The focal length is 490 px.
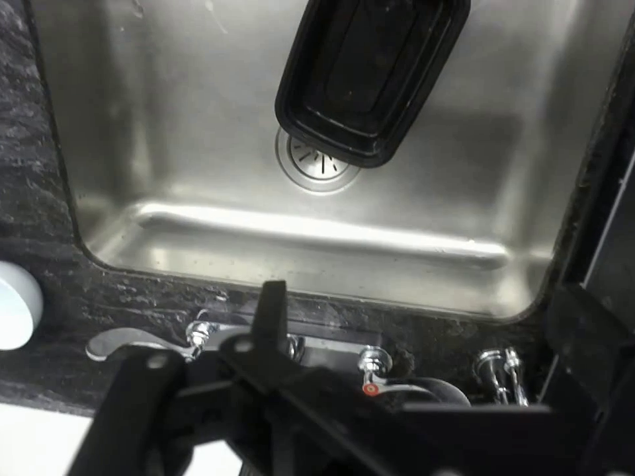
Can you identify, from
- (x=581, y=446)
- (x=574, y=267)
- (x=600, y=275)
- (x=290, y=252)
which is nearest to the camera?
(x=581, y=446)

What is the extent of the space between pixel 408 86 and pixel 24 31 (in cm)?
40.5

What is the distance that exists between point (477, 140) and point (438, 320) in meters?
0.22

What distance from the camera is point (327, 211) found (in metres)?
0.67

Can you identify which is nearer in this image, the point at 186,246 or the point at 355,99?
the point at 355,99

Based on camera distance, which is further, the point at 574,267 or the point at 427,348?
the point at 427,348

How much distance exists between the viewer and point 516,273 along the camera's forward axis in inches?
23.18

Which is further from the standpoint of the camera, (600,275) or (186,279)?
(186,279)

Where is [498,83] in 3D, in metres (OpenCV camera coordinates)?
(0.208, -0.177, 0.552)

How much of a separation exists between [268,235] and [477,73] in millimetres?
337

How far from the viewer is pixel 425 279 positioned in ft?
2.00

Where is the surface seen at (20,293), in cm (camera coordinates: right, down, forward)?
(-37.1, 7.0, 61.9)

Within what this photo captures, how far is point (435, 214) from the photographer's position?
0.63 meters

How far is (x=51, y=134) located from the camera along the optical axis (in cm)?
53.9

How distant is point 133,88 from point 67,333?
347 millimetres

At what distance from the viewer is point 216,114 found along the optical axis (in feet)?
2.07

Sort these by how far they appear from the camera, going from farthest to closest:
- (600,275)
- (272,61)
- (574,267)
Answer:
(272,61), (574,267), (600,275)

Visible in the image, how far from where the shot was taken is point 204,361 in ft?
0.38

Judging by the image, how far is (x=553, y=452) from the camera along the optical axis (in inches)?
3.29

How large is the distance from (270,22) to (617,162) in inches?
15.57

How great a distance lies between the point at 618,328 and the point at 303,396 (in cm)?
9.1

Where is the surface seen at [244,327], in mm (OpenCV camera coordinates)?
(-92, 113, 615)

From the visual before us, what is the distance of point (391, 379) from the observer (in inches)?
22.07
